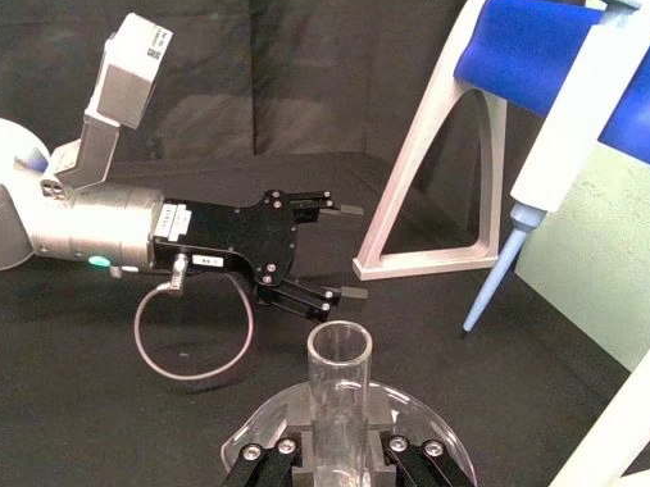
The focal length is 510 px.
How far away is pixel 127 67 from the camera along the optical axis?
0.232 meters

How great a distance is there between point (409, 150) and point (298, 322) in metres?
0.186

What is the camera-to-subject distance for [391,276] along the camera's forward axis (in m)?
0.525

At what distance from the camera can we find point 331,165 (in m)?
0.775

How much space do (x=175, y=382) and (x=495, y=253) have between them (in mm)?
365

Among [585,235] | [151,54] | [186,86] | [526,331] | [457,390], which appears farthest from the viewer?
[585,235]

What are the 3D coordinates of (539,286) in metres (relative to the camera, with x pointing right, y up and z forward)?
(0.388, -0.078, 0.935)

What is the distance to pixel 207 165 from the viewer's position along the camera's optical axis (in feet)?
2.426

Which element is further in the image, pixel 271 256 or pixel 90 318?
pixel 90 318

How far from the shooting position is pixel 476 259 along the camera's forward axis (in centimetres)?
55.8

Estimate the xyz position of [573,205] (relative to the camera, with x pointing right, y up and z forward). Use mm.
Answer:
(399, 61, 830)

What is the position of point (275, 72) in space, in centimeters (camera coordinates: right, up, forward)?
(-7.4, 25.1, 73.4)

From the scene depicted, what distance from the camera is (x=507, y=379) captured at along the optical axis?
0.419 meters

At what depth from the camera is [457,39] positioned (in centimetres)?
42.3

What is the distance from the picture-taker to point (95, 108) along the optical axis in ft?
0.821

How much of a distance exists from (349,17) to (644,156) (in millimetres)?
542

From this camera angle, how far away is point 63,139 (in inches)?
27.05

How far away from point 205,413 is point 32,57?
53.3cm

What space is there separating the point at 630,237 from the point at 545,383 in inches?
17.05

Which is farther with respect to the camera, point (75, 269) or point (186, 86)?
point (186, 86)

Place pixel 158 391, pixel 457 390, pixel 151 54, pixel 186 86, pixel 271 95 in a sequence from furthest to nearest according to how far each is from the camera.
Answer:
pixel 271 95 > pixel 186 86 > pixel 457 390 > pixel 158 391 > pixel 151 54

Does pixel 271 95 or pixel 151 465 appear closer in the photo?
pixel 151 465

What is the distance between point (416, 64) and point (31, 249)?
0.609 meters
